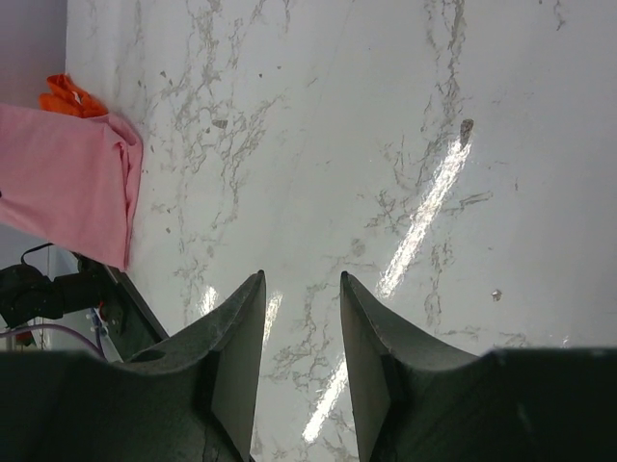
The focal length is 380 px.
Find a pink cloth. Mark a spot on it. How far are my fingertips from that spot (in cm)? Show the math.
Where the fingertips would meet: pixel (301, 284), depth: about 14.9 cm
Pink cloth: pixel (69, 168), depth: about 51.0 cm
Forward = object depth - fingertip depth = 51.0 - 14.9 = 36.1 cm
Right of the fingertips: about -32.2 cm
Down from the fingertips: about -10.7 cm
Total distance = sqrt(forward^2 + right^2 + down^2) = sqrt(36.1^2 + (-32.2)^2 + (-10.7)^2) = 49.5 cm
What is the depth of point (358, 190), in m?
0.268
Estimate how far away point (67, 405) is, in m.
0.033
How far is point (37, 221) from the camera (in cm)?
52.2
